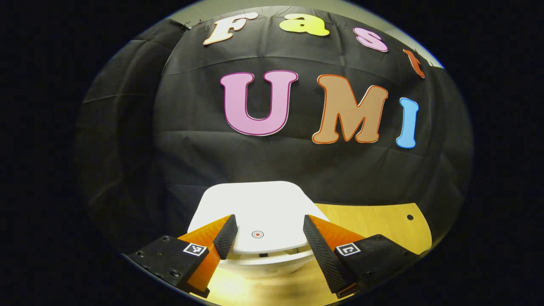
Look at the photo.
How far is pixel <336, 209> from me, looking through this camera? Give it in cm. The camera sees pixel <336, 209> at a depth of 51.4 centimeters.
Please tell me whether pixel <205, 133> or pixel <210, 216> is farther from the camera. Checking pixel <205, 133> against pixel <210, 216>, the farther from the camera turns out to be pixel <205, 133>.
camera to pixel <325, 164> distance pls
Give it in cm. Looking through the camera, pixel <325, 164> is about 53.9 centimeters away.
